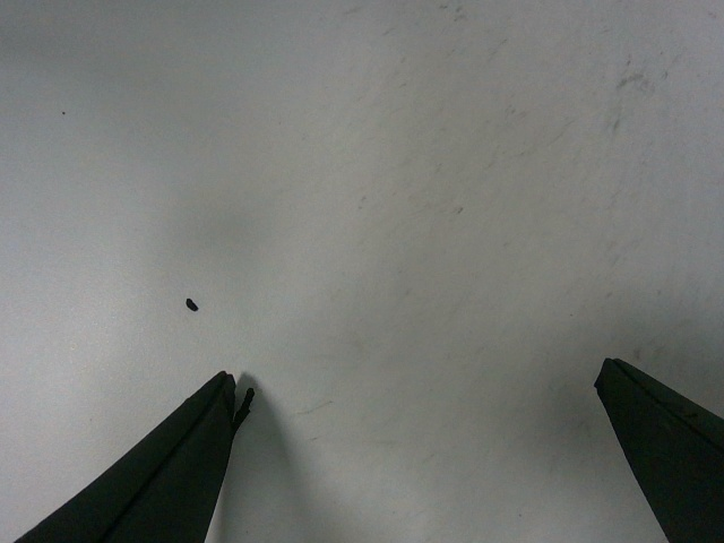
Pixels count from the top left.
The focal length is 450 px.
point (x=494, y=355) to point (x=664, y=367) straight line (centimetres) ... 4
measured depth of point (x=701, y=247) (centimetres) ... 11
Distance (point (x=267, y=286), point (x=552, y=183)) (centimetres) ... 8
